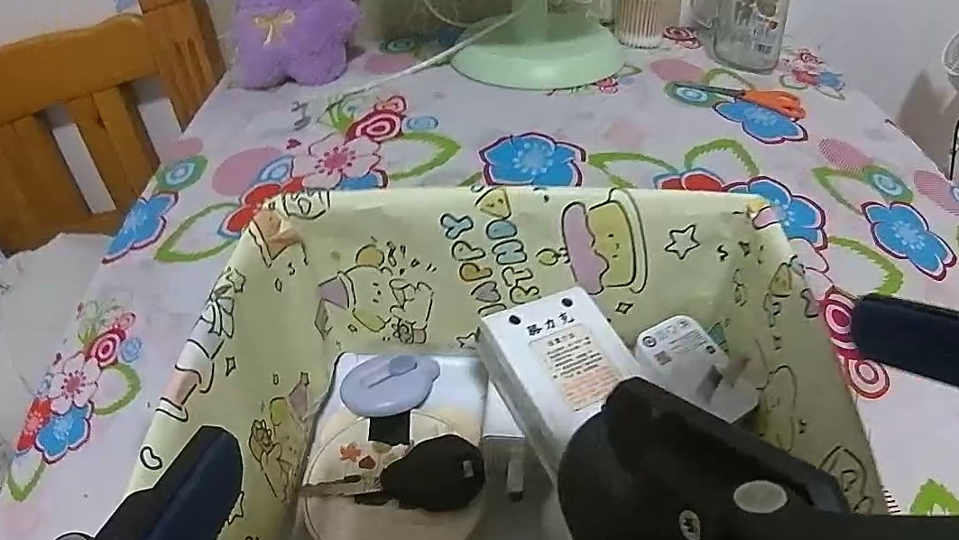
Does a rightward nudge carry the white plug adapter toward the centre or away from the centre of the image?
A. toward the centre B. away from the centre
B. away from the centre

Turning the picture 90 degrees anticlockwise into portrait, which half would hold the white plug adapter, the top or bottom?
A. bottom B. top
B. top

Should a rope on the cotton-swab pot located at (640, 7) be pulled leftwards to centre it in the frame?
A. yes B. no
A. yes

